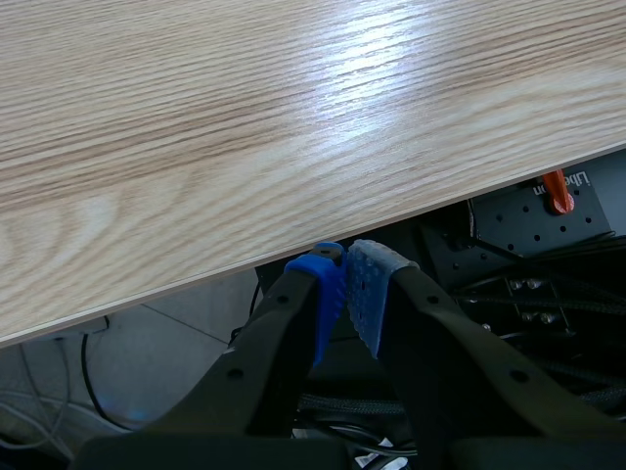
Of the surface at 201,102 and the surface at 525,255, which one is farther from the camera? The surface at 525,255.
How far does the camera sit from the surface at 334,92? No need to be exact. Approximately 14 centimetres.
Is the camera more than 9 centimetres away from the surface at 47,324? Yes.
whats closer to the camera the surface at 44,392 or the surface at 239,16 The surface at 239,16.
